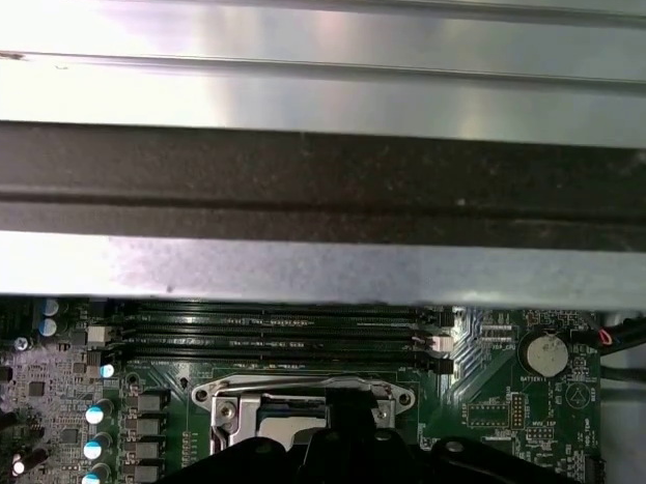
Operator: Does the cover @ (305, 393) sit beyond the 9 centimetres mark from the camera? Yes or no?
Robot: yes
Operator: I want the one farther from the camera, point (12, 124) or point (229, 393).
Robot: point (229, 393)
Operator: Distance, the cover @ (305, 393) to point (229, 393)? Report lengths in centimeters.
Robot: 3.4
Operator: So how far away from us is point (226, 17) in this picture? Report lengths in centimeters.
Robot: 22.0
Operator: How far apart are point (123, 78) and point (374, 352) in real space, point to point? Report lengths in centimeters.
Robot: 19.1
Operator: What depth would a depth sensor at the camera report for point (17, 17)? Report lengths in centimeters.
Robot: 21.4
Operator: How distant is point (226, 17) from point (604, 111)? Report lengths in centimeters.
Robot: 21.1
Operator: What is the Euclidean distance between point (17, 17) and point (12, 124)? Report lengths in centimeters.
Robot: 23.7
